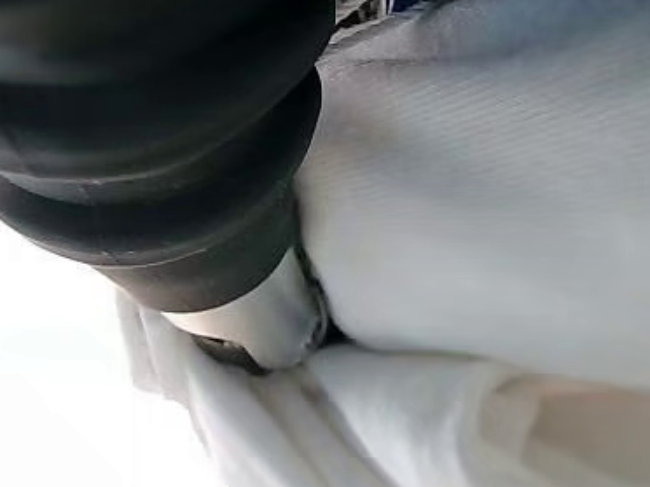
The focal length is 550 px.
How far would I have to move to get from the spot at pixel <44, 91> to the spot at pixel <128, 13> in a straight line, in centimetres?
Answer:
Approximately 1.5 centimetres.
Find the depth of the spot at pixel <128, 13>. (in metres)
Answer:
Approximately 0.058 metres.
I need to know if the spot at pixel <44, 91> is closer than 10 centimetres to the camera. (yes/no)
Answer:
Yes.
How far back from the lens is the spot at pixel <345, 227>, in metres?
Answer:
Approximately 0.077 metres.
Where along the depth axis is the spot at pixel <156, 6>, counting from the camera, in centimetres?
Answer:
Approximately 5.8 centimetres.
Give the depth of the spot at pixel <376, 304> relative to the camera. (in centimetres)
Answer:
Approximately 8.2 centimetres.
